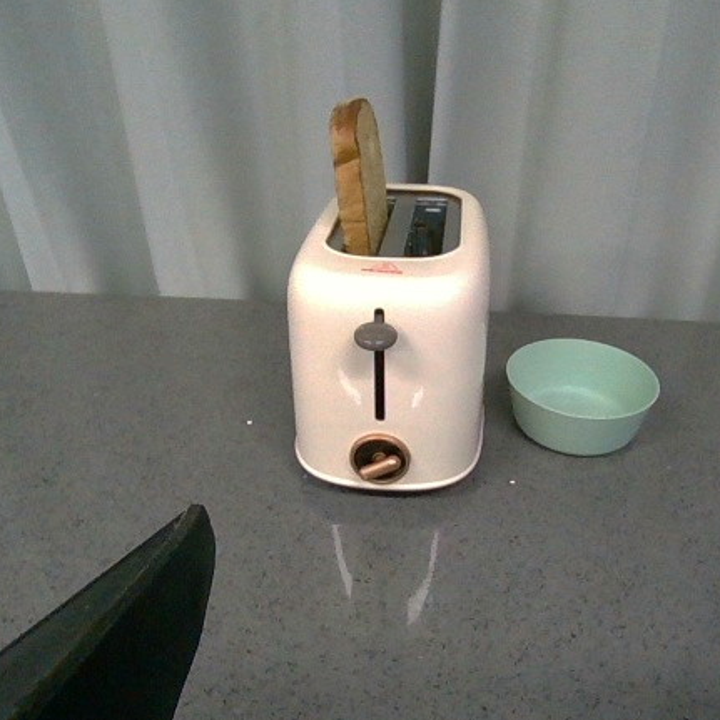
Input: The gripper needs to line up with the toaster; what side-to-side move does that take? Answer in centimeters. Answer in a sentence.
Output: Laterally, the toaster lies away from the gripper tips by 2.4 cm left.
Input: How far must the jaws travel forward to reach the level of the toaster? Answer in centimeters. Answer in a sentence.
Output: Moving straight along its axis, the tool tip reaches the level of the toaster after 26.8 cm.
